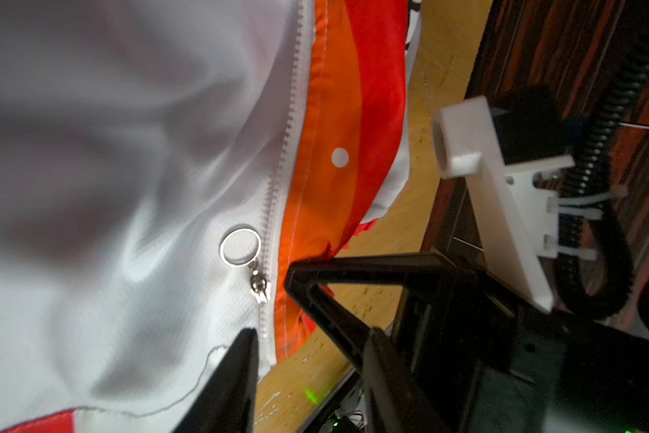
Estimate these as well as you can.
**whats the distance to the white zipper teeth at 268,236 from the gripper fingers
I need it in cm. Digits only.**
6.8

